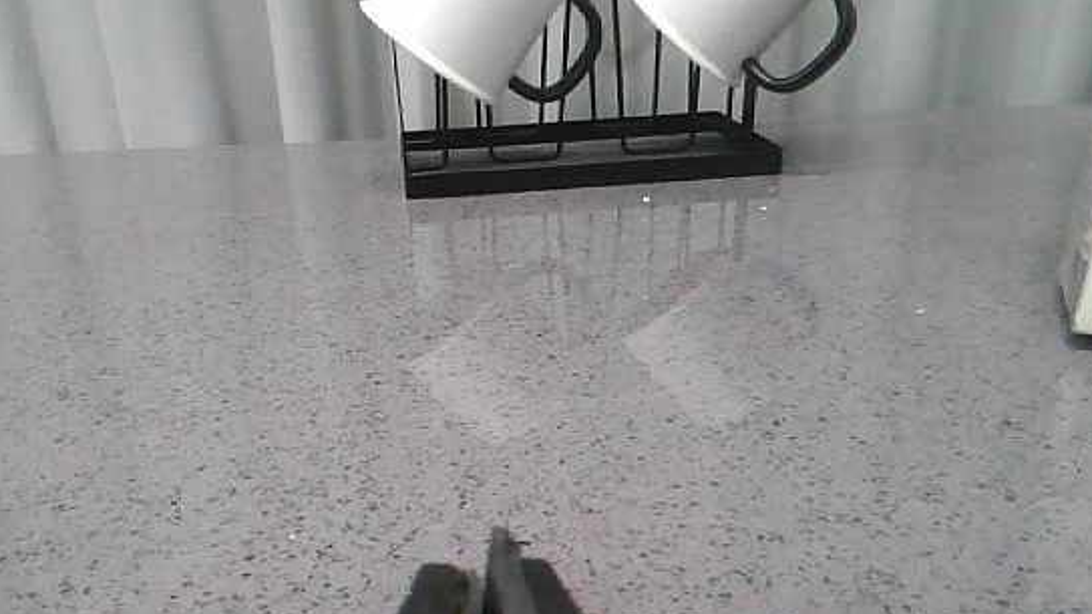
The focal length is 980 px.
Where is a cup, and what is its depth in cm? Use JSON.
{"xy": [724, 13], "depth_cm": 52.4}
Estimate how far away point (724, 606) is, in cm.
23.4
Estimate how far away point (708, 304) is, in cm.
40.8
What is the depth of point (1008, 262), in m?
0.436
